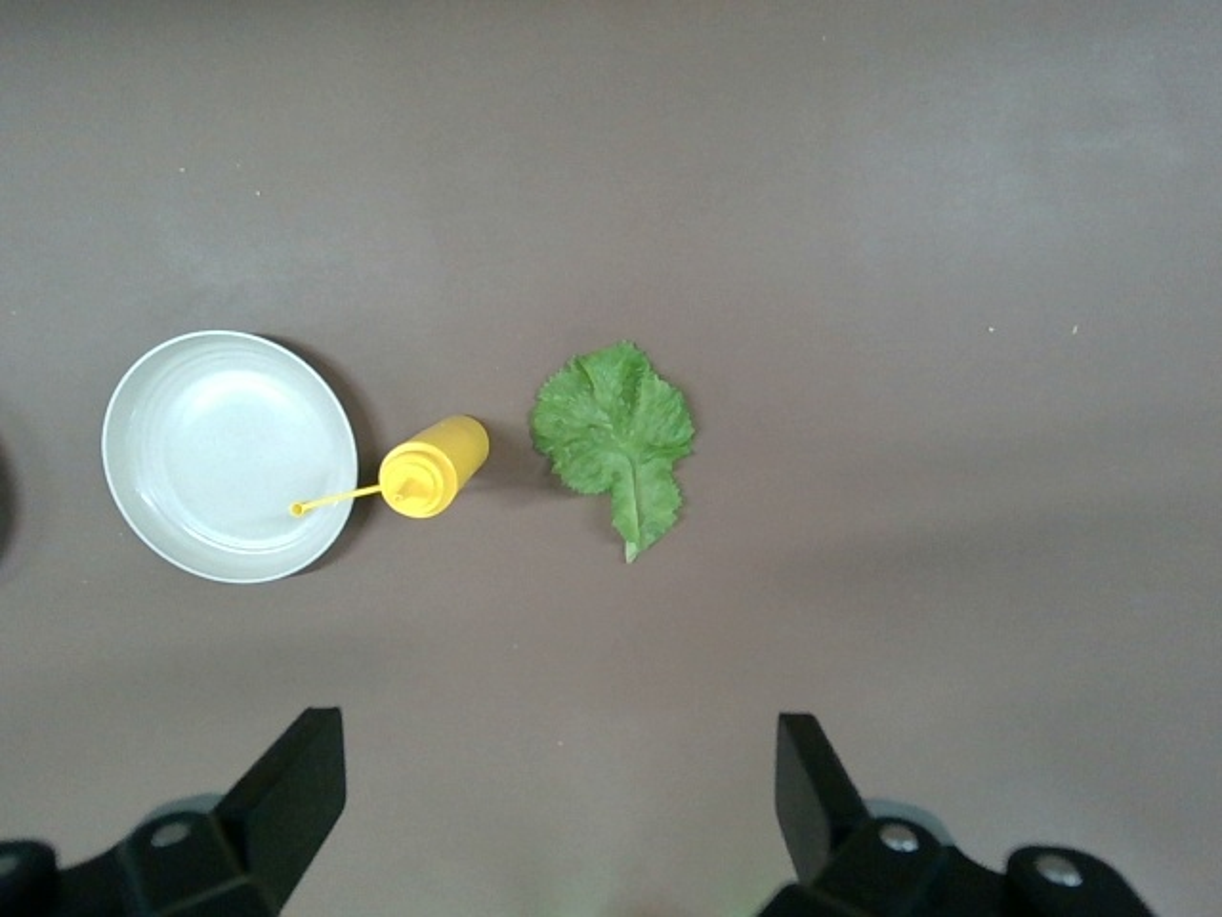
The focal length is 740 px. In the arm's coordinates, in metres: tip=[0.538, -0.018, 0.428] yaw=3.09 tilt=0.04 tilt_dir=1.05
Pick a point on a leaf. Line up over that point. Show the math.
Leaf: pixel (613, 428)
Going straight down, the gripper lands at: (606, 457)
Error right in the image ≈ 0.006 m
Error up in the image ≈ 0.021 m
Image right, in the arm's axes = (cos(yaw), sin(yaw)) = (cos(3.09), sin(3.09)) = (-0.999, 0.052)
Image up, in the arm's axes = (-sin(yaw), cos(yaw)) = (-0.052, -0.999)
Move = error right · image right + error up · image up = 0.006 · (-0.999, 0.052) + 0.021 · (-0.052, -0.999) = (-0.007, -0.021) m
Goal = tip + move = (0.538, -0.018) + (-0.007, -0.021) = (0.531, -0.039) m
Length of the move = √((-0.007)² + (-0.021)²) = 0.022 m
Already lined up (within 0.02 m)? 0.022 ≥ 0.02, so no
